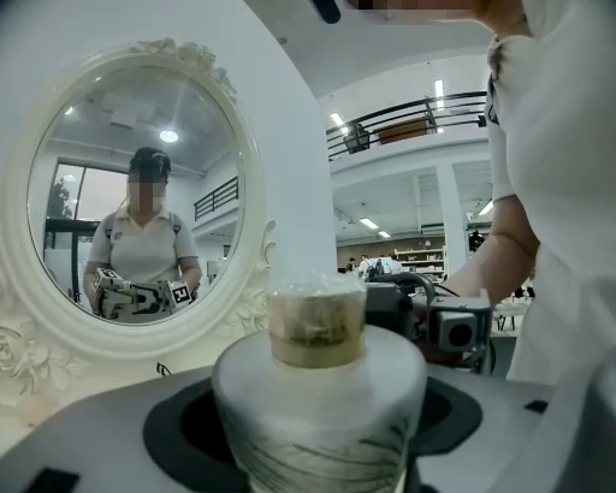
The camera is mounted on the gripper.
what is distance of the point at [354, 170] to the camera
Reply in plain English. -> The point at [354, 170] has a depth from the camera of 2.76 metres.
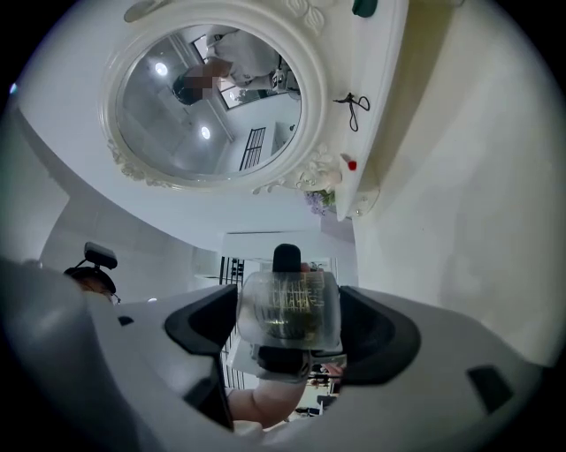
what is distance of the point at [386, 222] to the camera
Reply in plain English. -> The point at [386, 222] has a depth from the camera of 0.28 metres.
